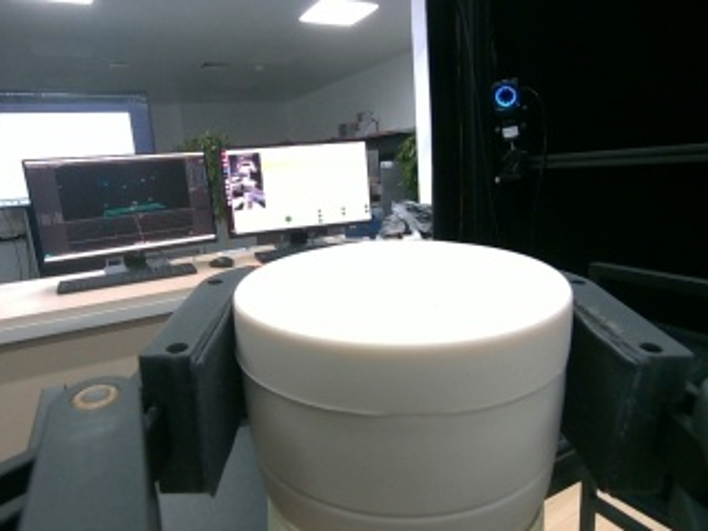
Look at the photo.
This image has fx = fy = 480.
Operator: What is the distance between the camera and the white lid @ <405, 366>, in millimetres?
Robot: 64 mm.
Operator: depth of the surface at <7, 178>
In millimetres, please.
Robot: 3441 mm.
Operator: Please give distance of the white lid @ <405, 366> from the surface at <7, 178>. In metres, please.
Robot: 4.254 m.
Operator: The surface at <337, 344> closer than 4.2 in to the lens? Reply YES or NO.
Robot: YES.
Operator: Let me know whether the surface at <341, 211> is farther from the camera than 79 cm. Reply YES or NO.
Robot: YES.
